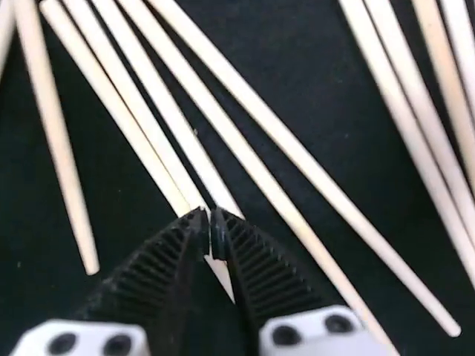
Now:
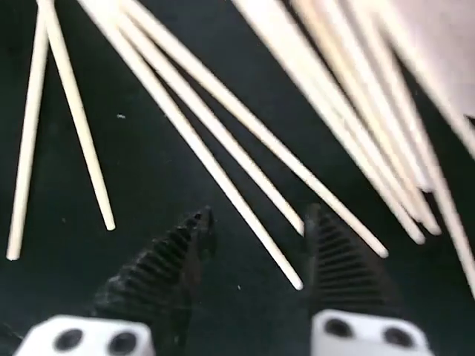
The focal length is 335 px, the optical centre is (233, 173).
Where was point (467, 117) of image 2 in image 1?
out of view
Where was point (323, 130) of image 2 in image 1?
[416, 178]
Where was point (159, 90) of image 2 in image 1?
[200, 94]
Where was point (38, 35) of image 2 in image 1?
out of view
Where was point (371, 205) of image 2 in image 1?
[456, 284]
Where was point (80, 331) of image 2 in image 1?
on the gripper
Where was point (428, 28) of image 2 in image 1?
out of view
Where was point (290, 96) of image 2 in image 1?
[380, 126]
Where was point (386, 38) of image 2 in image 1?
out of view
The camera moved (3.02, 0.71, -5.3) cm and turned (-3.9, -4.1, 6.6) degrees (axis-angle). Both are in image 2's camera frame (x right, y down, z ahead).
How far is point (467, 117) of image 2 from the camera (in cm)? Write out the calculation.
Match in image 1: out of view, so can't triangulate
Depth by eye ≈ 17.1 cm
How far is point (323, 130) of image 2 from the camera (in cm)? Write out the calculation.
Match in image 1: (416, 178)
Lens distortion: small
With the camera's turn undone = (416, 178) rotated by (3.9, 4.1, -6.6) degrees = (447, 131)
Shift in x = 447 - 323 = 124 px
Pixels from centre = 447 - 233 = 214 px
Depth = (focal length × move right - pixels from centre × move ahead) / shift = (335 × 3.02 - 214 × (-5.3)) / 124 = (1011.7 - (-1134.2)) / 124 = 2145.9 / 124 = 17.3 cm
